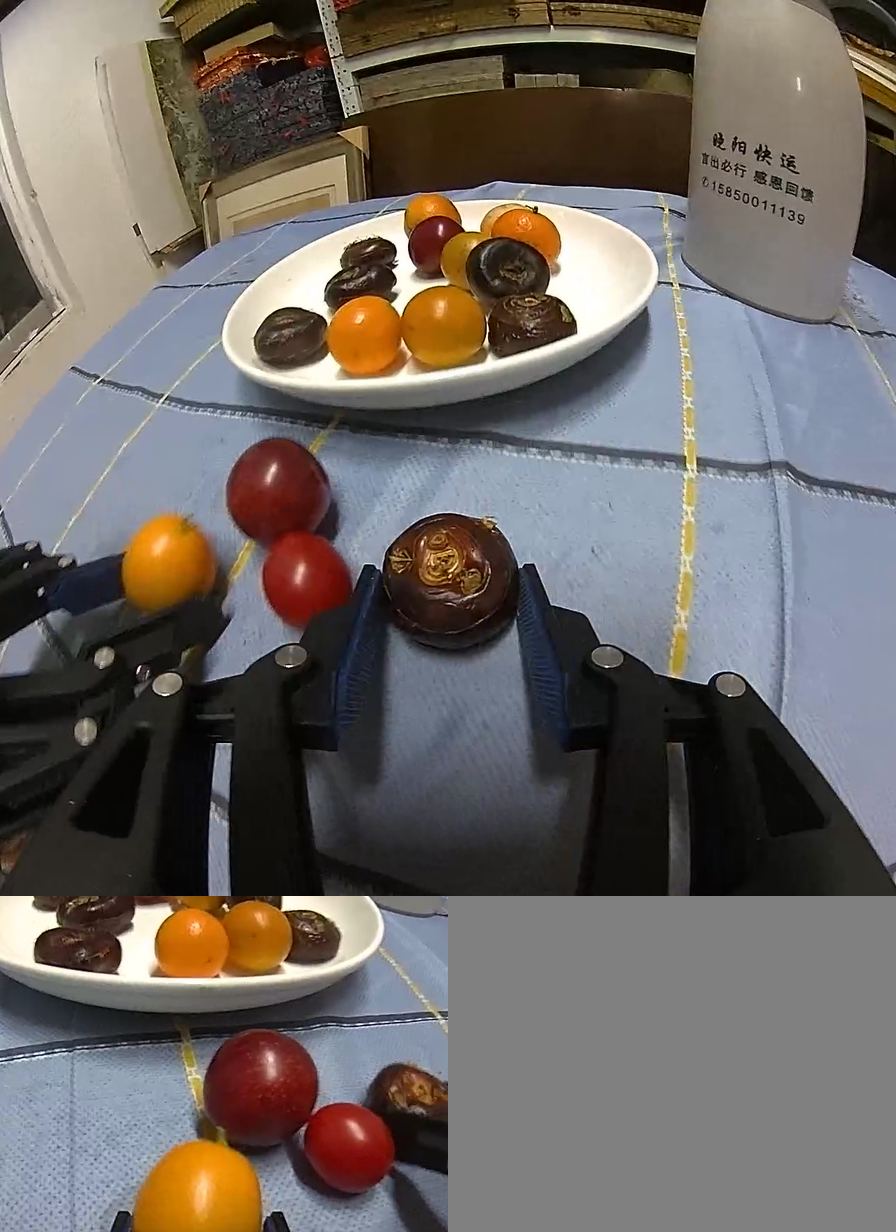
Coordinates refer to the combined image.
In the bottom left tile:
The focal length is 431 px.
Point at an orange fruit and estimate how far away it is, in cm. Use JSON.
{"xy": [196, 1215], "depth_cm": 10.3}
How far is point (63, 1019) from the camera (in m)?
0.19
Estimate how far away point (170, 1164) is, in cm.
11.3
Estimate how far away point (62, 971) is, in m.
0.15
